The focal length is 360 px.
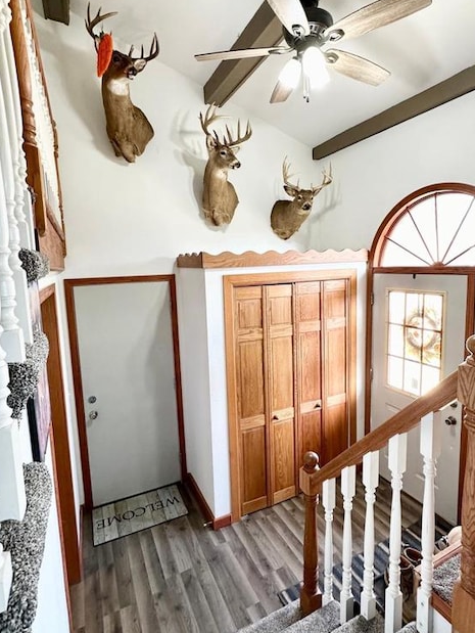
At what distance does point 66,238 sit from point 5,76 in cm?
276

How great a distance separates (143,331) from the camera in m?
3.67

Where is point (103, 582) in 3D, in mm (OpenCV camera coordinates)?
(-997, 1991, 2873)

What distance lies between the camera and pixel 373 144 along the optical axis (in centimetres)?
339

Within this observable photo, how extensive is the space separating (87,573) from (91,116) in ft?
12.5

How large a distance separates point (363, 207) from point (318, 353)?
1.59 m

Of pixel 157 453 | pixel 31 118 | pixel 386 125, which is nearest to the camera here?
pixel 31 118

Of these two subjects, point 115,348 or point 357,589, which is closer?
point 357,589

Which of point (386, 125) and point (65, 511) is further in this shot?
point (386, 125)

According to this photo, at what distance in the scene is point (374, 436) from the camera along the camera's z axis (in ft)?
4.74

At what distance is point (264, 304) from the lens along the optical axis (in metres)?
3.18

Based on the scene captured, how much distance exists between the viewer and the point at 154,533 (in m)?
3.32

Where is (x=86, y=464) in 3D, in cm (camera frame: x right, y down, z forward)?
(-142, 140, 358)

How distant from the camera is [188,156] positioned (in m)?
3.65

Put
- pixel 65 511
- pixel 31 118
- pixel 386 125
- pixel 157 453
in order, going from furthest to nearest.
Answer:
pixel 157 453, pixel 386 125, pixel 65 511, pixel 31 118

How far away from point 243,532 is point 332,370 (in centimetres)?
165

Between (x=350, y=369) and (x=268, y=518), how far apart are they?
5.26 ft

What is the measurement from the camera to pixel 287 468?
3.54 meters

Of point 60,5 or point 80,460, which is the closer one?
point 60,5

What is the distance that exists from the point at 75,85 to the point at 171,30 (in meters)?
0.98

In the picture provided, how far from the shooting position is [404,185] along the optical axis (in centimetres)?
315

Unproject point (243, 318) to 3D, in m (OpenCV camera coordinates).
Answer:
(0.06, 0.01, 3.13)

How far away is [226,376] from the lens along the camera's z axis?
313 cm
